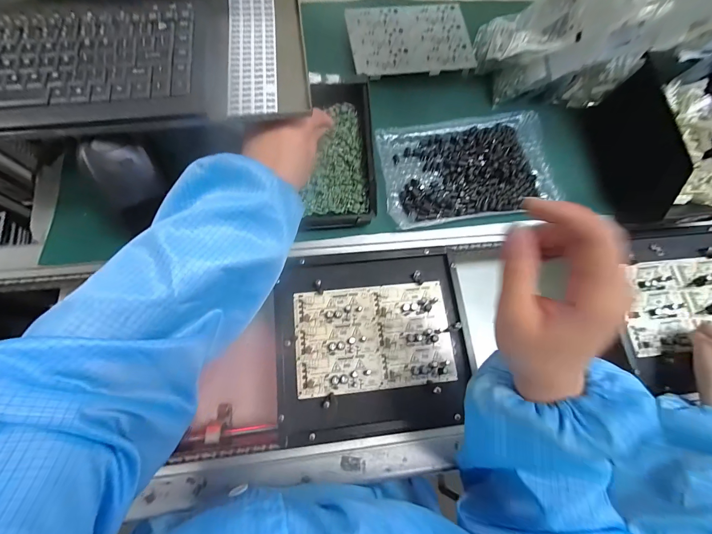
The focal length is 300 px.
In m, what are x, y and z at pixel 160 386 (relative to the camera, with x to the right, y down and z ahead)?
(-0.175, 0.107, 0.270)

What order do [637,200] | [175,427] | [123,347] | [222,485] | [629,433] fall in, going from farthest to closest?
[637,200], [222,485], [175,427], [123,347], [629,433]

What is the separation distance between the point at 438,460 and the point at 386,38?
0.632 m

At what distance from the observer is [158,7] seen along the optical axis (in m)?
0.311

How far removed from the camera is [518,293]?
19.7cm

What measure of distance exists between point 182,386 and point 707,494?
0.548m

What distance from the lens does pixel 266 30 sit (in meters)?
0.335

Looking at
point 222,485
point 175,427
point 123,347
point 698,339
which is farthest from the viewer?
point 698,339

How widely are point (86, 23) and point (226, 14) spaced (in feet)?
0.443

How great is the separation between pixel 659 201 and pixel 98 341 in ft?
2.190

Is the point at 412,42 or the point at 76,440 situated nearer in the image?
the point at 76,440

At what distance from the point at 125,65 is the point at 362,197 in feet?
0.904

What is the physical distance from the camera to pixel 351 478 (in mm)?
351

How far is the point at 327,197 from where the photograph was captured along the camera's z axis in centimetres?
41.2

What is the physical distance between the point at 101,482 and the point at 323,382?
8.85 inches

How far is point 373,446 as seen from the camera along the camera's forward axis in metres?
0.364

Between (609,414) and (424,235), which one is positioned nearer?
(609,414)

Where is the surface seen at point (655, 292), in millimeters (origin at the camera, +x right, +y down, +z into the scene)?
(445, 38, 449)

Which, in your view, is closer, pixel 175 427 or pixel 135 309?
pixel 135 309

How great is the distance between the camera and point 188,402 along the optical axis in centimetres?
30.0

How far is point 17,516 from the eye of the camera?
0.159 m

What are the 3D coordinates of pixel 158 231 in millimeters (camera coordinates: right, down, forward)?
(-176, -32, 269)

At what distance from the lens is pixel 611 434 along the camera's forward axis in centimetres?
18.3
